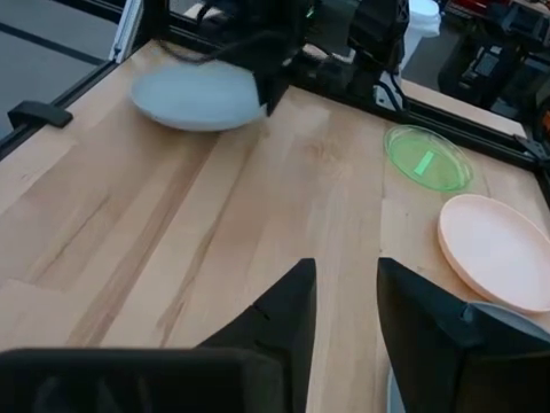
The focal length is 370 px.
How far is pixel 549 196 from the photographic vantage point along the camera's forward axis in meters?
0.588

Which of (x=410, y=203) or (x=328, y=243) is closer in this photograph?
(x=328, y=243)

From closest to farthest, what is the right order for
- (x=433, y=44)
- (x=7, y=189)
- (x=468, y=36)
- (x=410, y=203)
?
(x=7, y=189) → (x=410, y=203) → (x=468, y=36) → (x=433, y=44)

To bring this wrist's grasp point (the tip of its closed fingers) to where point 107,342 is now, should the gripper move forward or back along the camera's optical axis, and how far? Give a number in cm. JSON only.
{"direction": "forward", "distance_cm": 19.8}

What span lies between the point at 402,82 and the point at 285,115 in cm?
31.6

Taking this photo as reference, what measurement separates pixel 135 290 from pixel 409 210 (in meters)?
0.350

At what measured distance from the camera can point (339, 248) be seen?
420 mm

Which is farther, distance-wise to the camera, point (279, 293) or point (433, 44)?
point (433, 44)

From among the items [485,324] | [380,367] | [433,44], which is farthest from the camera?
[433,44]

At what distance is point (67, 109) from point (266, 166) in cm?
25.2

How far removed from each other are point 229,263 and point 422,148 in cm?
39.8

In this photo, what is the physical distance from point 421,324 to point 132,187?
39.3 cm

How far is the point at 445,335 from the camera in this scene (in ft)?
0.199

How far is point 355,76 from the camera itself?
2.036ft

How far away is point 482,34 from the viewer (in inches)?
103.59

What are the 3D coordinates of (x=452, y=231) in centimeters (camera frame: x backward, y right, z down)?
(-48.0, 23.9, 3.3)

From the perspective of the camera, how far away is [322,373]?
32.1 cm

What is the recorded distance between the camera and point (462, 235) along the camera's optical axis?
1.572ft

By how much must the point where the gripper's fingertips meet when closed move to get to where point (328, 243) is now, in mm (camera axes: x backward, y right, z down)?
(-314, 41, 23)

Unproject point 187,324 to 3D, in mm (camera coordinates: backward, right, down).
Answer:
(-327, -75, 102)

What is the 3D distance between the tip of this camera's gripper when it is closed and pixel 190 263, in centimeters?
28.2

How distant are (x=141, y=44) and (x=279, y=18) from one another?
328 millimetres

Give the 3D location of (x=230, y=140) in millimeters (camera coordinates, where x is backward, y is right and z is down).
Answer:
(-506, -58, -88)

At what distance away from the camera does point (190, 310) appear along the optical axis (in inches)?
13.25

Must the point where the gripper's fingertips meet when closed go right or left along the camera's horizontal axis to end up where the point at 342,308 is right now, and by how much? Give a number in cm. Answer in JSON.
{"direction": "right", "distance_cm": 4.7}

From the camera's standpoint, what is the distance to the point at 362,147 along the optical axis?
0.565 meters

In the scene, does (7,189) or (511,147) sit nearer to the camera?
(7,189)
